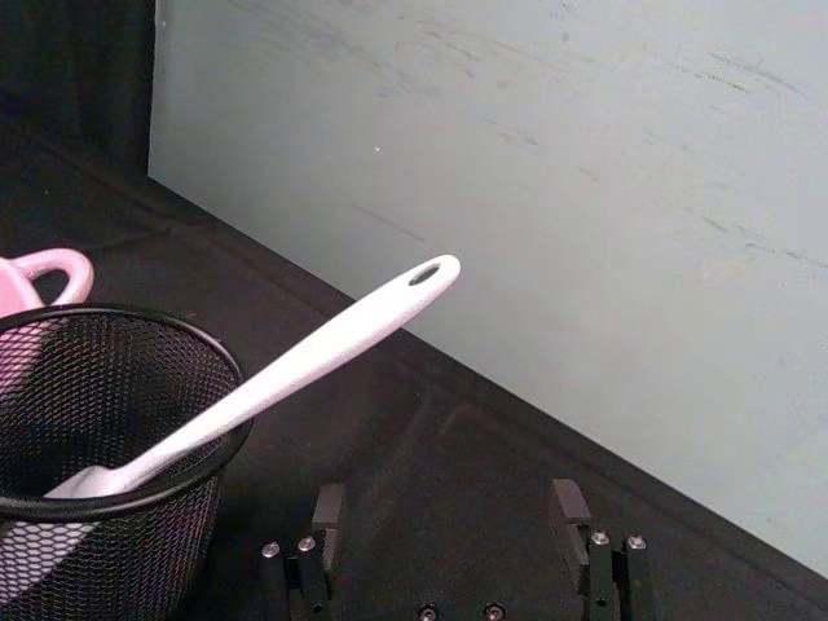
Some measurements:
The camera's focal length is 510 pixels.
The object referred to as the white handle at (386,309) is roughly 0.130 m long.
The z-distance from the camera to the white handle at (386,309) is 0.145 m.
